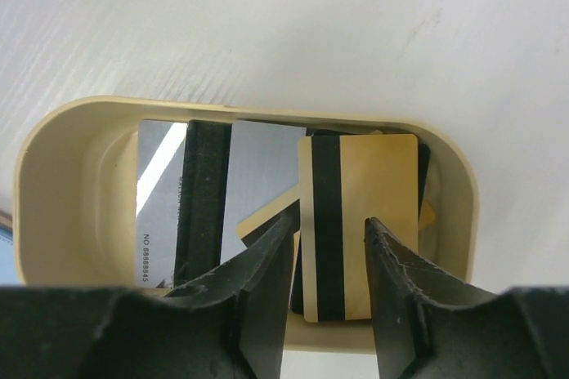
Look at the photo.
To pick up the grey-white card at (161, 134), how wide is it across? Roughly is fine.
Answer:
2 centimetres, roughly.
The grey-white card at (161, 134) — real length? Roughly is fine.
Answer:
close to 8 centimetres
